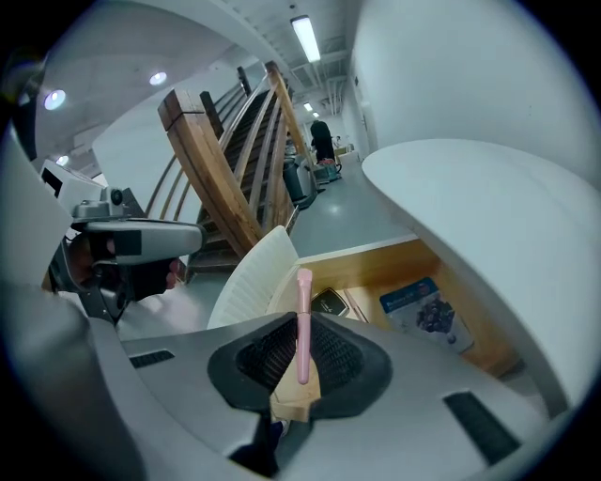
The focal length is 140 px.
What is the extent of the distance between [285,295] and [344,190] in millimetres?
2420

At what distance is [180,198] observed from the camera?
1.58m

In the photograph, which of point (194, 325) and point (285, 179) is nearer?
point (194, 325)

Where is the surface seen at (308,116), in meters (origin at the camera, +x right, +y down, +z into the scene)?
(0.115, -4.359, 3.903)

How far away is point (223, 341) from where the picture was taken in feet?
0.17

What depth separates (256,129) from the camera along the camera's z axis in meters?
1.00

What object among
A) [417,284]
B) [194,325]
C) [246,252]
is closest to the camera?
[417,284]

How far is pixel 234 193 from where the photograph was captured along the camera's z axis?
69.3 cm

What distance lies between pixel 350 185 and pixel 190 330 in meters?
3.00

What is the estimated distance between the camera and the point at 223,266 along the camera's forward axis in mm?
1313

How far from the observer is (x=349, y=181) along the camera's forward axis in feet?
8.46

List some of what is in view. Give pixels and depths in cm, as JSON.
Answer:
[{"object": "thin brownish stick", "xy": [355, 305], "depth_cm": 25.1}, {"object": "blue printed packet", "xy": [423, 309], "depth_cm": 19.2}, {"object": "drawer", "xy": [395, 267], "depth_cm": 23.6}, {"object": "slim pink stick", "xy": [303, 323], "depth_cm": 10.2}]

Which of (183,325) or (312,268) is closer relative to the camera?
(312,268)

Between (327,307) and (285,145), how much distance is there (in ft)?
7.27

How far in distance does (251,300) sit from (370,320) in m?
0.20

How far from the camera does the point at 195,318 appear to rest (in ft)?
3.50

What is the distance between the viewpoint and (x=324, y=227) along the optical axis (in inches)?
62.62

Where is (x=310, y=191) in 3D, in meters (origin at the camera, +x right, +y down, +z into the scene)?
(0.083, -0.825, 2.159)
